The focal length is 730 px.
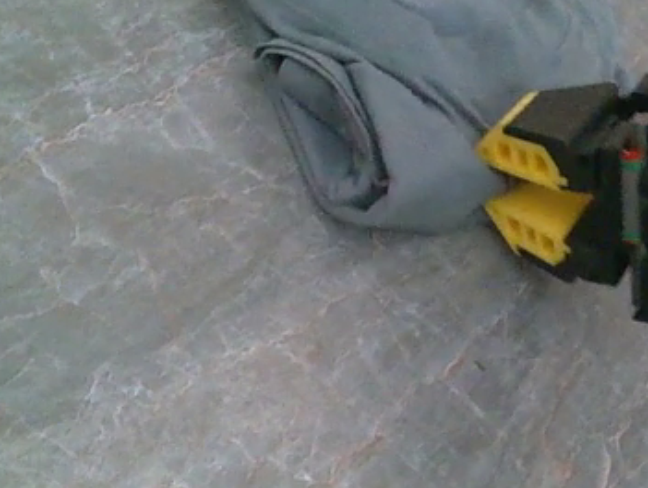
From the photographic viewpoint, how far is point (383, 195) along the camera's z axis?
32.5 centimetres

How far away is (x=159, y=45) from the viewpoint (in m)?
0.35

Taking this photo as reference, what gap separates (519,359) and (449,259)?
6.0 cm

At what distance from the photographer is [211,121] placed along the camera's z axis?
34.2 centimetres

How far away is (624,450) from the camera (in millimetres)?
341

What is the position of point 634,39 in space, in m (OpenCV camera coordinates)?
(0.234, -0.154, 0.537)

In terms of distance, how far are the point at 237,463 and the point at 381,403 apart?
0.07m

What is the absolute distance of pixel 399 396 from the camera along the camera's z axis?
1.009 feet

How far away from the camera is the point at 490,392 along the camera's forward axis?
1.072 ft

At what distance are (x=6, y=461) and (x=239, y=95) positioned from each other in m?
0.19

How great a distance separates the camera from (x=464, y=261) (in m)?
0.36

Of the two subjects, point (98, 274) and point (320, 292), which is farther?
point (320, 292)

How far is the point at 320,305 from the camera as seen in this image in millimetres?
315

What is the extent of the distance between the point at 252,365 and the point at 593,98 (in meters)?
0.19

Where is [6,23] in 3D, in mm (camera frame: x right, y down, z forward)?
(-131, -91, 325)

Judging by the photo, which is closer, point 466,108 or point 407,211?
point 407,211

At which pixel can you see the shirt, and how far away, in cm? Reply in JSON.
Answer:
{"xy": [412, 63], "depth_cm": 34.4}

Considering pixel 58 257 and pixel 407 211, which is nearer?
pixel 58 257
